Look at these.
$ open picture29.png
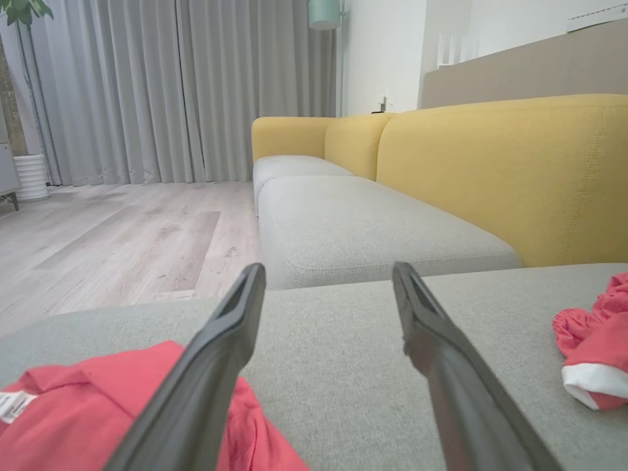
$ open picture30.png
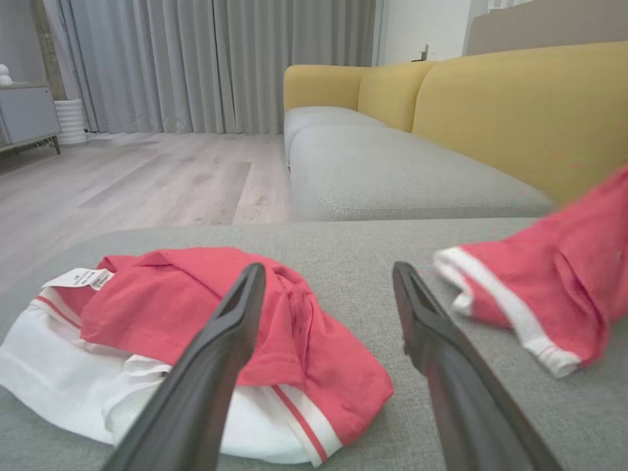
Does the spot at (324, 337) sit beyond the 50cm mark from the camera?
no

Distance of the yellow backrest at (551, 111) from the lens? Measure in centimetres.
76cm

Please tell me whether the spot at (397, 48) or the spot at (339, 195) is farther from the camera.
the spot at (397, 48)

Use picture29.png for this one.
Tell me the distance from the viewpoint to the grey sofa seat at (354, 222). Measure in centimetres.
78cm

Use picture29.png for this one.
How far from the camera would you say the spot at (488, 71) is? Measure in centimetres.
128cm

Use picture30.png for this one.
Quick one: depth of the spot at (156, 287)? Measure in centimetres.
22cm

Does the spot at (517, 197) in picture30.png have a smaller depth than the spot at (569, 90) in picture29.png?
yes

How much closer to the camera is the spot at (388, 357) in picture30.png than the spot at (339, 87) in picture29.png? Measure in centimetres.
319cm

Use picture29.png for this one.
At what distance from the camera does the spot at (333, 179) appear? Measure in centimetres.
150cm

